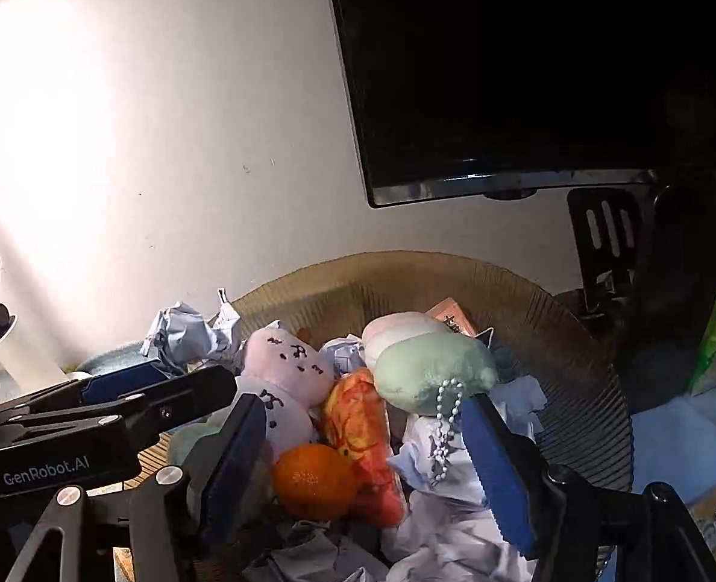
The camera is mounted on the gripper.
nearer item, the surface at 296,414 vs the surface at 364,312: The surface at 296,414.
depth to the surface at 589,400: 157 mm.
the surface at 312,23 vs the surface at 197,231 closest: The surface at 312,23.
camera depth of the surface at 287,259: 282 mm.
estimated 3D distance, the surface at 197,231 to the surface at 312,23: 170 mm.
